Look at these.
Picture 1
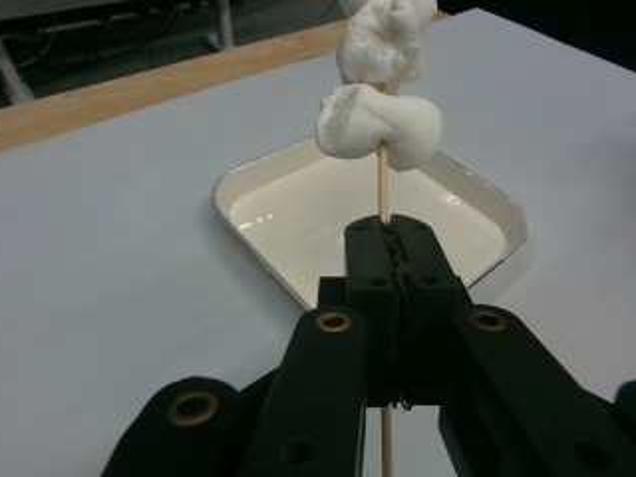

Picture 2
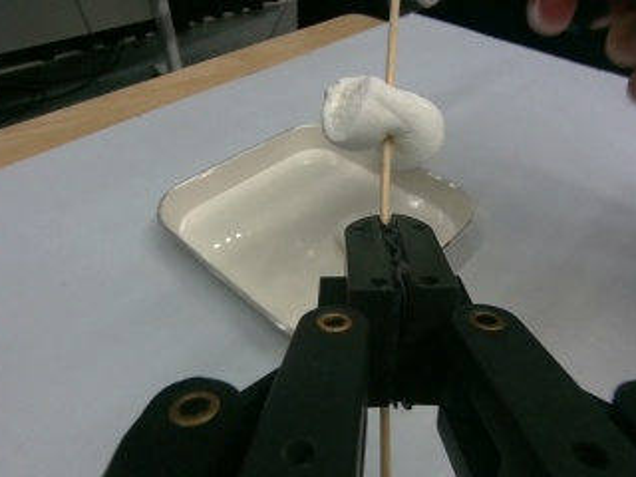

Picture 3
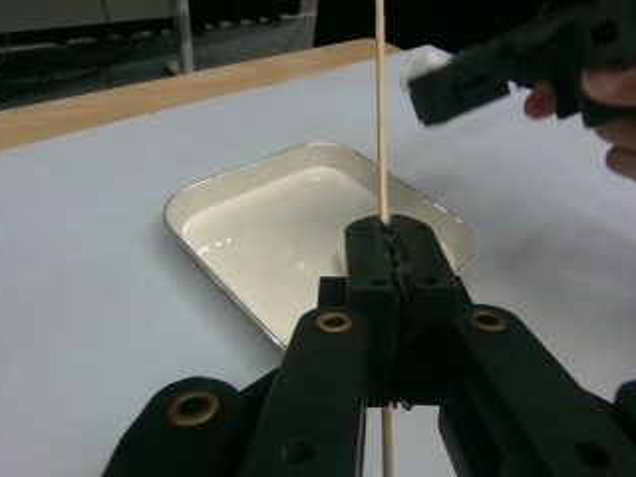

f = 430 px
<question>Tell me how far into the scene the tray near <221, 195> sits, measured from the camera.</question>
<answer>approximately 29.1 centimetres</answer>
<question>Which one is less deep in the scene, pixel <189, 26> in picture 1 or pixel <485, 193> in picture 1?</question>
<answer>pixel <485, 193> in picture 1</answer>
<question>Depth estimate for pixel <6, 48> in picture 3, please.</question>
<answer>approximately 173.6 centimetres</answer>
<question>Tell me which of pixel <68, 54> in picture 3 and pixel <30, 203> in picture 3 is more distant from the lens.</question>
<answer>pixel <68, 54> in picture 3</answer>
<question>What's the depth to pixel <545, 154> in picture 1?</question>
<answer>approximately 33.2 centimetres</answer>
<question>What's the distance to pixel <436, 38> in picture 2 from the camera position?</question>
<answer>approximately 50.9 centimetres</answer>
